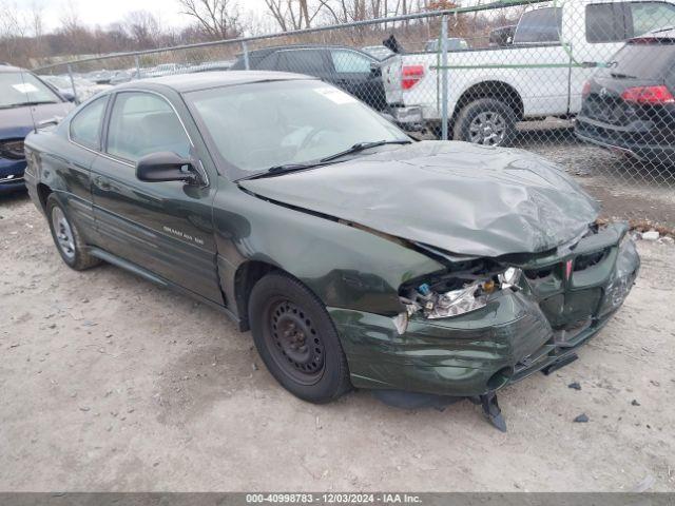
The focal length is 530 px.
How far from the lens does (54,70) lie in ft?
55.7

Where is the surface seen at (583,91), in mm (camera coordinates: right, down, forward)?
(2826, -1858, 6137)

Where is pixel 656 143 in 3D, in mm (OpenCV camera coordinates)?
(3143, -1076, 5270)

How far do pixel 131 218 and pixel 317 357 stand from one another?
178cm

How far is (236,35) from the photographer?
27.4m

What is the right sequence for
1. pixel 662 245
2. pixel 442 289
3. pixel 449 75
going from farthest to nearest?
pixel 449 75 > pixel 662 245 > pixel 442 289

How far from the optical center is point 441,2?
22.8 m

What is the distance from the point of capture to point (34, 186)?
4.91m

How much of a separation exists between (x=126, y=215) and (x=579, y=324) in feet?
9.59

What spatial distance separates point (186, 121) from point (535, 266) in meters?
2.13

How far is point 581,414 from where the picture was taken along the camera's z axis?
260cm

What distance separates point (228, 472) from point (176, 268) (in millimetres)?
1433

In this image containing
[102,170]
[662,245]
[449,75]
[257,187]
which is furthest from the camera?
[449,75]

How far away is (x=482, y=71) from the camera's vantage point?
687 centimetres

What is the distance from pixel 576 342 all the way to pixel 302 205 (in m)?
1.52

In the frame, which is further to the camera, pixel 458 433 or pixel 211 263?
pixel 211 263

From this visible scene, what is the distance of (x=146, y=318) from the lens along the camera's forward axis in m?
3.92

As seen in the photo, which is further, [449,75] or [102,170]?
[449,75]

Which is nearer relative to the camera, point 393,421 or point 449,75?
point 393,421

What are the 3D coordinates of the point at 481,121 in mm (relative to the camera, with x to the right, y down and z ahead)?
(1884, -1719, 7000)

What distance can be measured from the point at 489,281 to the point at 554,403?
841 millimetres

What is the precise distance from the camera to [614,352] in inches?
121

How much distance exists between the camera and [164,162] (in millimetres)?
2908
